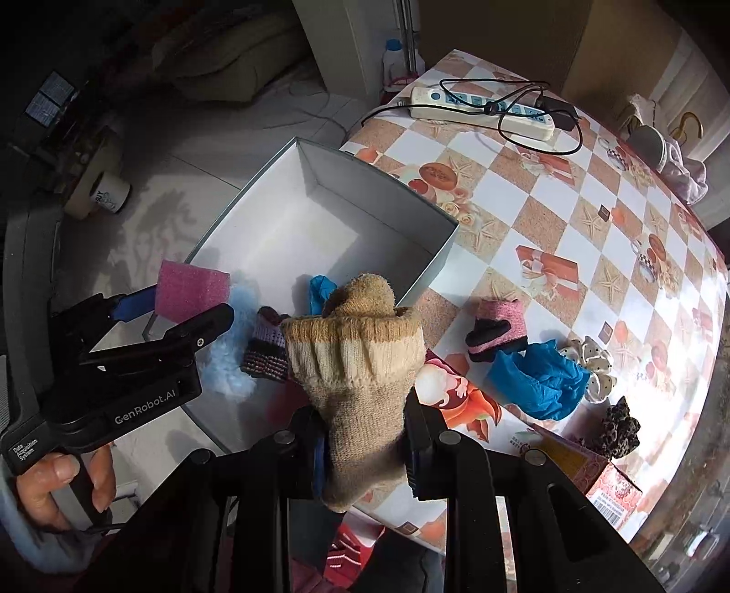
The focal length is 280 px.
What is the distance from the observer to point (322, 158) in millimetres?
277

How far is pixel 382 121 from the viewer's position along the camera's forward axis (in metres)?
0.359

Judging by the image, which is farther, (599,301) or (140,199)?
(140,199)

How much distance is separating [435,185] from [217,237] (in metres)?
0.270

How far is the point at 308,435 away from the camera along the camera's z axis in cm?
8.3

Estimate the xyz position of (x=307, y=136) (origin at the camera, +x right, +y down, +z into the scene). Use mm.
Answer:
(-263, -766, 1044)

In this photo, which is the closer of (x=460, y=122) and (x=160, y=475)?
(x=460, y=122)

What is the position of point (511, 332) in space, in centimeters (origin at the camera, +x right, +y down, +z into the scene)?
(13.9, 2.1, 24.9)

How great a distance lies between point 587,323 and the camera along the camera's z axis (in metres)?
0.273

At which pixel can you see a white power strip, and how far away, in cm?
(461, 113), 31.8 cm

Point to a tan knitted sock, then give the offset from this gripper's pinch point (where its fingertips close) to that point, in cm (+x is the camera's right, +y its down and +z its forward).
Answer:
[360,365], offset (-0.3, -2.1, -4.9)

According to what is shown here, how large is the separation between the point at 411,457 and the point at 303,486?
34 millimetres

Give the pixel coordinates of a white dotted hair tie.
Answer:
(593, 365)

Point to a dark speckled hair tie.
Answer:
(618, 429)

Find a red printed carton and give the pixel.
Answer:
[607,479]

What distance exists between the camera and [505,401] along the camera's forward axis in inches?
10.82

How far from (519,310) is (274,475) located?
0.864ft

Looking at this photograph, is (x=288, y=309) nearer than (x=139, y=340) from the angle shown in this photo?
Yes

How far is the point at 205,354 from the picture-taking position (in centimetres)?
27.5

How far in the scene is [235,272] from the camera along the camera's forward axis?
33.0 cm

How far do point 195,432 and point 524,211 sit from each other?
4.212 feet

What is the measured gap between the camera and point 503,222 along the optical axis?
30.9 centimetres
